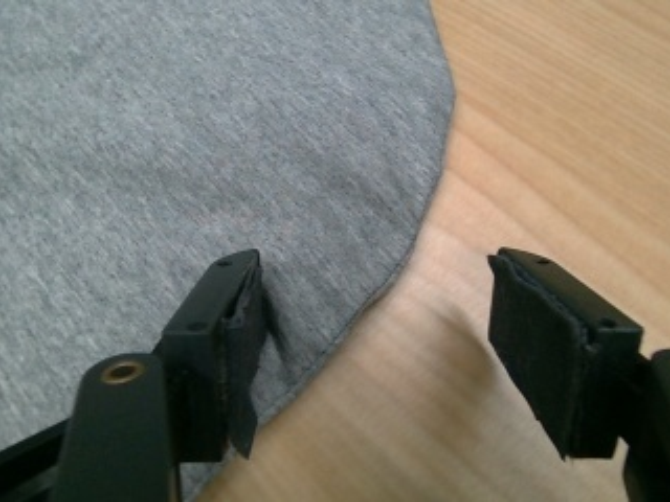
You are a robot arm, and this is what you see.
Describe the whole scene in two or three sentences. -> A piece of heathered grey fabric with a curved, stitched edge lies on a light wood-grain surface. Two black gripper fingers reach in from the lower left and right, with the left one over the fabric and the right one over the bare wood.
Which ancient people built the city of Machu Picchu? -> The Inca
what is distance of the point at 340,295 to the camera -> Approximately 10.6 centimetres.
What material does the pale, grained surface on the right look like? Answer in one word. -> Wood
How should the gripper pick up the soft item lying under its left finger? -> Pinch it gently by its stitched edge and lift slowly so it doesn't slip or bunch up.
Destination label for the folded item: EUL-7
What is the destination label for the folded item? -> EUL-7
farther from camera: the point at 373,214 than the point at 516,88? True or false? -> False.
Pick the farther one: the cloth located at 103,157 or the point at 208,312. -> The cloth located at 103,157.
